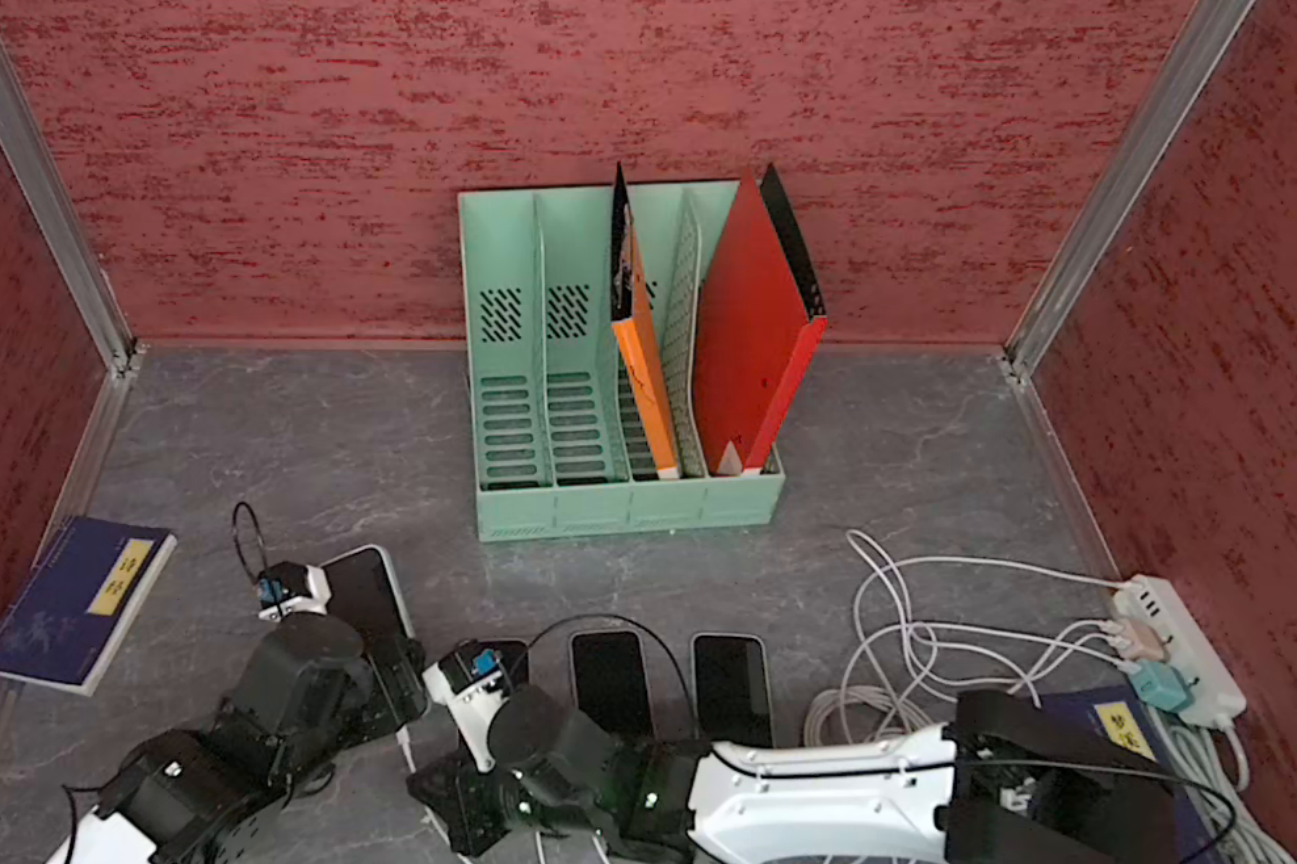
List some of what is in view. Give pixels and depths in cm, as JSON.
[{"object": "orange folder", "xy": [630, 317], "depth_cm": 82.9}, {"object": "red folder", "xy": [752, 377], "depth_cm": 92.5}, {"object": "grey patterned folder", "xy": [687, 246], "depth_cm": 104.9}, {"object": "green file organizer", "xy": [562, 449], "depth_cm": 112.8}]
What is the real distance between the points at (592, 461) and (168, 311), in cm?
58.6
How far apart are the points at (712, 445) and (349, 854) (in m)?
0.540
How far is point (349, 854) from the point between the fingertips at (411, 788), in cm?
10.7
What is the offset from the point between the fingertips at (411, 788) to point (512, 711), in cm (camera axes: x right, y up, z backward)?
8.7, 10.5, 13.9
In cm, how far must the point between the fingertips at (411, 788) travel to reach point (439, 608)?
23.1
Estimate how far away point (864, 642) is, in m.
0.953
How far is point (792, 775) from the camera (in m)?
0.560
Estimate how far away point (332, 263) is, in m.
1.168
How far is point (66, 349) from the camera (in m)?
1.154
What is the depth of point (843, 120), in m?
1.016
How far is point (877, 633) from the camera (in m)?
0.962
